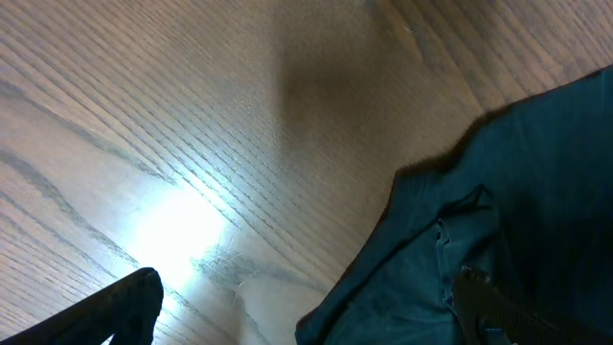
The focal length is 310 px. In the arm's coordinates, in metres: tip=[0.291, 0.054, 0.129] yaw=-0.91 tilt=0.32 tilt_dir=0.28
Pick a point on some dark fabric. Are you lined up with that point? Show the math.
Dark fabric: pixel (510, 216)
Where the gripper would land: (285, 187)
Error right in the image ≈ 0.184 m
Error up in the image ≈ -0.027 m
Image right, in the arm's axes = (cos(yaw), sin(yaw)) = (cos(-0.91), sin(-0.91)) = (0.614, -0.790)
Image up, in the arm's axes = (-sin(yaw), cos(yaw)) = (0.790, 0.614)
Move = error right * image right + error up * image up = 0.184 * (0.614, -0.790) + (-0.027) * (0.790, 0.614) = (0.092, -0.162) m
New position = tip + move = (0.291, 0.054) + (0.092, -0.162) = (0.383, -0.108) m
Distance to move = sqrt(0.092^2 + (-0.162)^2) = 0.186 m
Lined up (within 0.02 m)? 0.186 >= 0.02, so no
